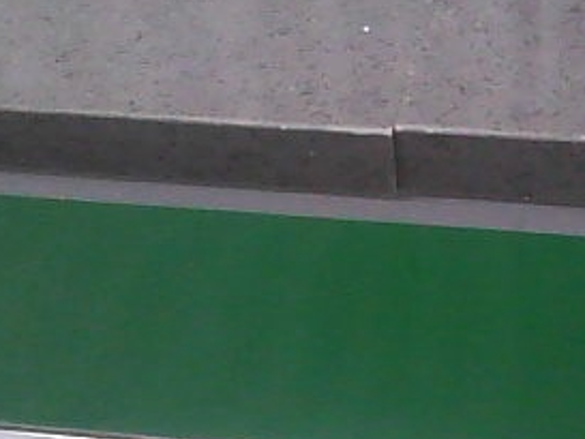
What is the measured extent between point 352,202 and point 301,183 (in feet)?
0.095

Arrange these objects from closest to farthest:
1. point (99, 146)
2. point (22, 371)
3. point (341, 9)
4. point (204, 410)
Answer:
1. point (204, 410)
2. point (22, 371)
3. point (99, 146)
4. point (341, 9)

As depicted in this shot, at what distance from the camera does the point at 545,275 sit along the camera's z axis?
18.22 inches

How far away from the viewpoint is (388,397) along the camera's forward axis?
41.5cm

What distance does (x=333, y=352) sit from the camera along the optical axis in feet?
1.440

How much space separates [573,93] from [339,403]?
229mm

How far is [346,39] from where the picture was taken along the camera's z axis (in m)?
0.615

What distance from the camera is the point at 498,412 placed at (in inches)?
15.85

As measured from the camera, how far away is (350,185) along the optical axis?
1.815 ft

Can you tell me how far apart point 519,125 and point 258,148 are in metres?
0.135

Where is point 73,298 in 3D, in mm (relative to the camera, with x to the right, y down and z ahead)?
(-96, 36, 484)

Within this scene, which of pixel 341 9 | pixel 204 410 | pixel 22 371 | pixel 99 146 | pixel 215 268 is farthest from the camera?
pixel 341 9

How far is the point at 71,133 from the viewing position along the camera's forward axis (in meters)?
0.579

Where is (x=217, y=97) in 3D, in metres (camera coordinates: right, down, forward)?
(-0.039, -0.064, 0.571)

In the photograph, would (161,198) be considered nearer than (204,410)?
No

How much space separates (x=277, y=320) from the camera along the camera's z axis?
0.458m

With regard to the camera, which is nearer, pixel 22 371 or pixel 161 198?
pixel 22 371

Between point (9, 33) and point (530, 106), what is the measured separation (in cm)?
31.2

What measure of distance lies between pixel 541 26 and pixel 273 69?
0.158 meters

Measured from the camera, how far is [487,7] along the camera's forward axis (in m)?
0.635

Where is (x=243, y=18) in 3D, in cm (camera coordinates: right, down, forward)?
(-2.8, -12.0, 64.9)

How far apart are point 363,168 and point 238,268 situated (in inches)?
3.79
